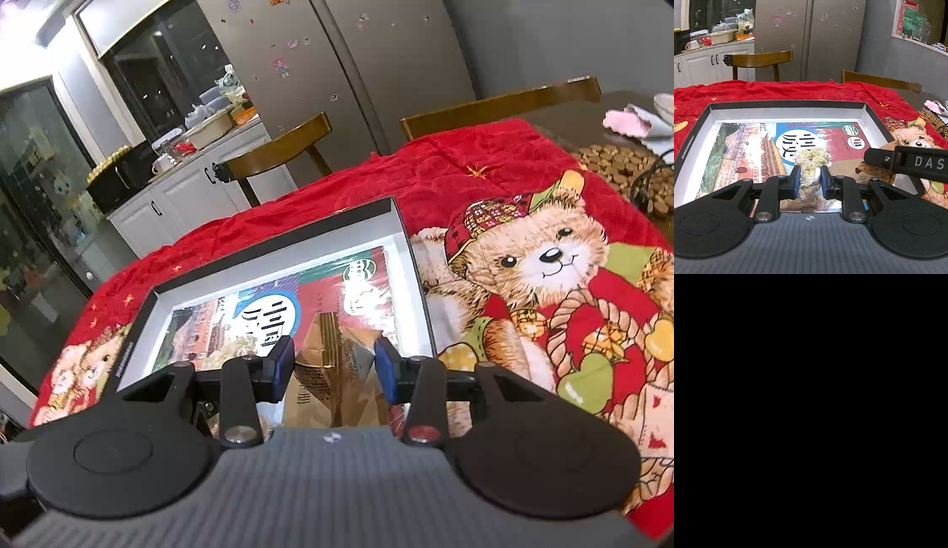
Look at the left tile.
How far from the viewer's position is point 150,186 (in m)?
1.68

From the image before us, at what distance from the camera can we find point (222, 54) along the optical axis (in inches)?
64.15

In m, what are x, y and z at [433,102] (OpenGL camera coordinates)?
(0.433, 0.709, -1.169)

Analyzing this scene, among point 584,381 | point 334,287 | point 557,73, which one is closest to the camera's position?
point 584,381

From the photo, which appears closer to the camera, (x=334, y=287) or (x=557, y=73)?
(x=334, y=287)

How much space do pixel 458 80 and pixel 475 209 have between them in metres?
1.19

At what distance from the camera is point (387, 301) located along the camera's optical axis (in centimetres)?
23.4

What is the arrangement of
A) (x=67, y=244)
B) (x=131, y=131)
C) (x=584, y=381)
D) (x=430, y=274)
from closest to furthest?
(x=584, y=381) < (x=430, y=274) < (x=67, y=244) < (x=131, y=131)

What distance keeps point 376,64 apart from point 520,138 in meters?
0.99

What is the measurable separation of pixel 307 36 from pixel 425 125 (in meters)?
0.84

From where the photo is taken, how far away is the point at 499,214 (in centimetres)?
25.6

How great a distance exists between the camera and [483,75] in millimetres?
1070

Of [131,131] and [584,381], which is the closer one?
[584,381]

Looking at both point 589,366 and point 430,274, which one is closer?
point 589,366

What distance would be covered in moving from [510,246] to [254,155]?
0.98 m

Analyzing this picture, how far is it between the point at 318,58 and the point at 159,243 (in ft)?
5.24

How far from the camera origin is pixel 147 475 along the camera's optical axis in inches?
1.52

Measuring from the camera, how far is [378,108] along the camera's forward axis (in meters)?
1.19

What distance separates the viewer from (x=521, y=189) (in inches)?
10.55

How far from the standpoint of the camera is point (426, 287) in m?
0.24

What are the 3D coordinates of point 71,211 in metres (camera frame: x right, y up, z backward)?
(-1.868, 0.399, -1.623)

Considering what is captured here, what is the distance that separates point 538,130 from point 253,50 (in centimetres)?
111.7

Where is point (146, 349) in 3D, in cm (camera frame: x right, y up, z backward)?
(-22.4, -9.9, -31.9)
